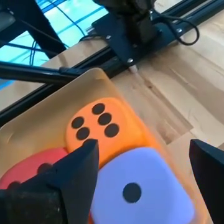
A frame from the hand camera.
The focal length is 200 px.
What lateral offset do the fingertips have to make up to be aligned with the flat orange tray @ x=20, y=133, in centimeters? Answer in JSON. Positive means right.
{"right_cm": -19}
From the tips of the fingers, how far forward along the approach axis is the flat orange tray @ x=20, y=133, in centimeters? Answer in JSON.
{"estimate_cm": 19}
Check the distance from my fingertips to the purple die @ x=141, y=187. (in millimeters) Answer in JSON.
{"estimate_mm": 77}
